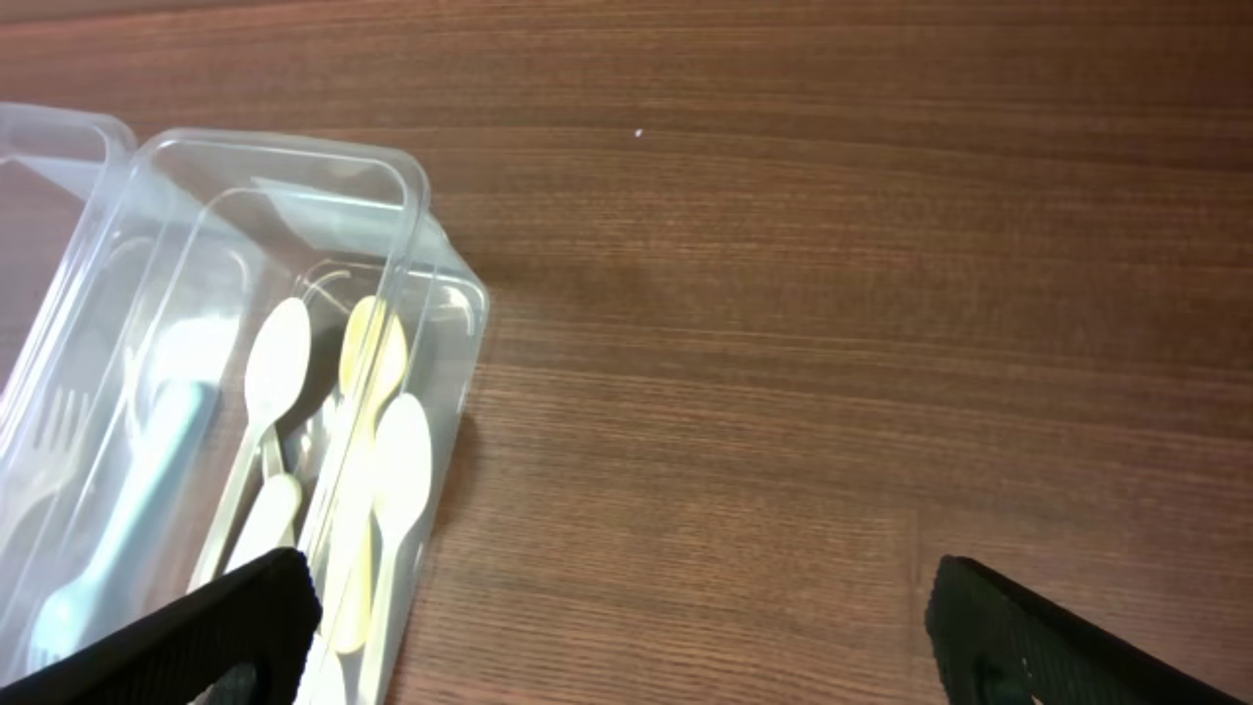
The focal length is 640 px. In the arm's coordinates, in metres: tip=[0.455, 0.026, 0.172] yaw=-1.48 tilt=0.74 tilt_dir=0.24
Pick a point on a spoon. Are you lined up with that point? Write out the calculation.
Spoon: at (284, 335)
Going straight down, the gripper lands at: (680, 558)
Offset right in the image ≈ -0.187 m
Offset up in the image ≈ 0.100 m
Image right, in the arm's axes = (cos(yaw), sin(yaw)) = (cos(-1.48), sin(-1.48)) = (0.091, -0.996)
Image up, in the arm's axes = (-sin(yaw), cos(yaw)) = (0.996, 0.091)
Move = offset right × image right + offset up × image up = -0.187 × (0.091, -0.996) + 0.100 × (0.996, 0.091) = (0.083, 0.195) m
New position = tip + move = (0.455, 0.026) + (0.083, 0.195) = (0.538, 0.221) m
Distance to move = √(0.083² + 0.195²) = 0.212 m
Lined up (within 0.02 m)? 0.212 ≥ 0.02, so no
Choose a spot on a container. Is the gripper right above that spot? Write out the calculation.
Container: at (237, 222)
Going straight down, the gripper lands at: (680, 558)
Offset right in the image ≈ -0.200 m
Offset up in the image ≈ 0.148 m
Image right, in the arm's axes = (cos(yaw), sin(yaw)) = (cos(-1.48), sin(-1.48)) = (0.091, -0.996)
Image up, in the arm's axes = (-sin(yaw), cos(yaw)) = (0.996, 0.091)
Move = offset right × image right + offset up × image up = -0.200 × (0.091, -0.996) + 0.148 × (0.996, 0.091) = (0.129, 0.213) m
New position = tip + move = (0.455, 0.026) + (0.129, 0.213) = (0.584, 0.239) m
Distance to move = √(0.129² + 0.213²) = 0.249 m
Lined up (within 0.02 m)? 0.249 ≥ 0.02, so no
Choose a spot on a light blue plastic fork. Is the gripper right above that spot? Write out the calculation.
Light blue plastic fork: at (181, 412)
Going straight down, the gripper lands at: (680, 558)
Offset right in the image ≈ -0.248 m
Offset up in the image ≈ 0.067 m
Image right, in the arm's axes = (cos(yaw), sin(yaw)) = (cos(-1.48), sin(-1.48)) = (0.091, -0.996)
Image up, in the arm's axes = (-sin(yaw), cos(yaw)) = (0.996, 0.091)
Move = offset right × image right + offset up × image up = -0.248 × (0.091, -0.996) + 0.067 × (0.996, 0.091) = (0.044, 0.253) m
New position = tip + move = (0.455, 0.026) + (0.044, 0.253) = (0.499, 0.279) m
Distance to move = √(0.044² + 0.253²) = 0.257 m
Lined up (within 0.02 m)? 0.257 ≥ 0.02, so no
